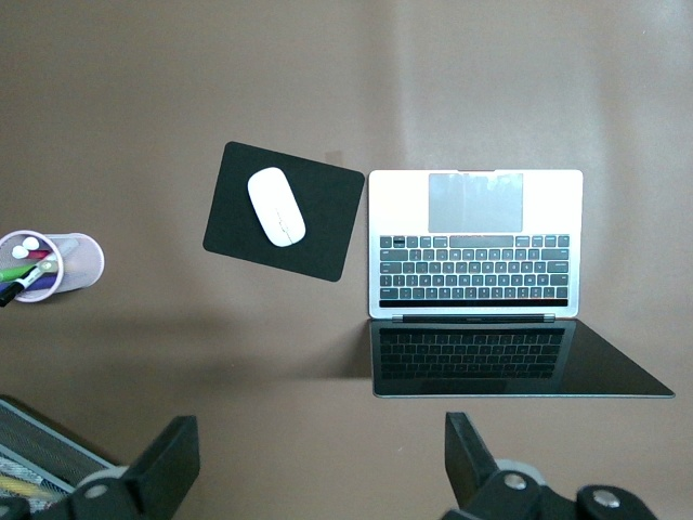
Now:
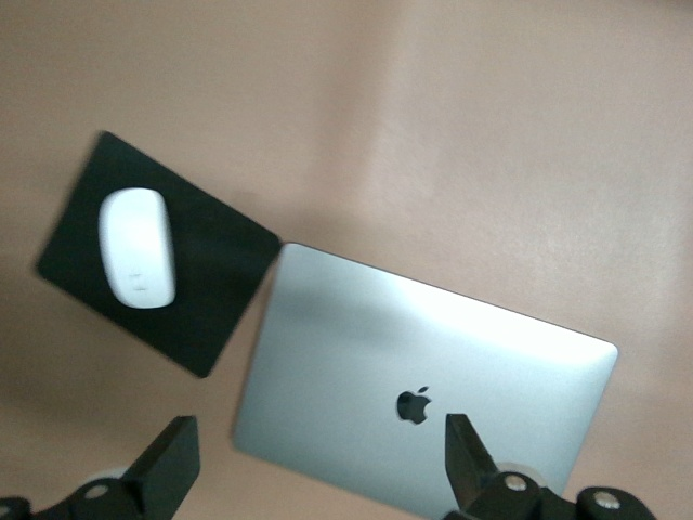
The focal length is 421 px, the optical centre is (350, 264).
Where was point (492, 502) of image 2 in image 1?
on the gripper
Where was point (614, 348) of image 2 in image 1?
[579, 171]
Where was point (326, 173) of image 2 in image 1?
[379, 125]
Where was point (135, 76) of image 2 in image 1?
[241, 101]
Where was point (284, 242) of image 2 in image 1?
[366, 174]
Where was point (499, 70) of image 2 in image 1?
[462, 35]
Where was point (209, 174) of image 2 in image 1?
[306, 148]
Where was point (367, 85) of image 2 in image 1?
[388, 65]
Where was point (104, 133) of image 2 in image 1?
[230, 143]
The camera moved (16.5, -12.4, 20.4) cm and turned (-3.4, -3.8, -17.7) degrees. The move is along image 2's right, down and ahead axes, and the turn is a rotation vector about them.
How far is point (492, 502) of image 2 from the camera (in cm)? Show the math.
In image 1: it moves with the camera, so can't triangulate
Depth by eye ≈ 9.7 cm
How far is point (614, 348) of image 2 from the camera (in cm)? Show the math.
In image 1: (579, 171)
Lens distortion: small
With the camera's turn undone = (579, 171) rotated by (3.4, 3.8, 17.7) degrees = (641, 223)
Parallax in y = 223 − 348 = -125 px
Pixels from centre = 223 − 264 = -41 px
Depth = (focal length × move down − pixels from centre × move ahead) / parallax = (421 × (-12.4) − (-41) × 20.4) / (-125) = (-5220.4 − (-836.4)) / (-125) = -4384 / (-125) = 35.1 cm
